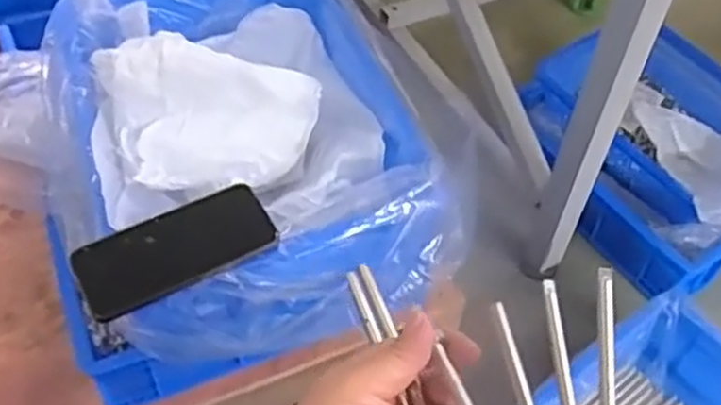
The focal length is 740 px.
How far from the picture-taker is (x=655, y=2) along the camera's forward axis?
2.331 ft

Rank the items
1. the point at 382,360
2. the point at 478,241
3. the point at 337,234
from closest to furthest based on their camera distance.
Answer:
the point at 382,360
the point at 337,234
the point at 478,241

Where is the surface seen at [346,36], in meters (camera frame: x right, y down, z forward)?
(-0.016, -0.192, 0.852)

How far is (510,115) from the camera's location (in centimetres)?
102.7

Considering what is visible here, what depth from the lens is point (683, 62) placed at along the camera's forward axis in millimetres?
1237

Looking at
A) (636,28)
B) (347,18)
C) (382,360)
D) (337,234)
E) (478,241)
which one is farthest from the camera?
(478,241)

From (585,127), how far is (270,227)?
414mm

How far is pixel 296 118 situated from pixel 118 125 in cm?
17.8

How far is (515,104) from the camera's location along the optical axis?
1025 millimetres

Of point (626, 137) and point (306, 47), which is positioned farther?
point (626, 137)

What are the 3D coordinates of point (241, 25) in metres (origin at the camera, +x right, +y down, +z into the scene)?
(-0.145, -0.215, 0.899)

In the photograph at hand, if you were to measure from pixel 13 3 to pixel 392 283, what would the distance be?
750 millimetres

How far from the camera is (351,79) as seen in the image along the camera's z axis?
83.5 centimetres

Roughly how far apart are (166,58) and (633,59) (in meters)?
0.48

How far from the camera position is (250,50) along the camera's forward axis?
88.0 centimetres

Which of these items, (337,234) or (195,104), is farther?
(195,104)

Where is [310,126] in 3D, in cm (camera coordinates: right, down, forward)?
(-5.4, -8.1, 78.4)

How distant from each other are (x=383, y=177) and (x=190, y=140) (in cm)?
19.8

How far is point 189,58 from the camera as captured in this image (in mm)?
710

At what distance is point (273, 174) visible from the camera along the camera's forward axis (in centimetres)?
74.1

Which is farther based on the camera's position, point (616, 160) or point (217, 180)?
point (616, 160)

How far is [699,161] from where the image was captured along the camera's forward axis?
3.548 ft

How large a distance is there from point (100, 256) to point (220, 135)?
0.19 metres
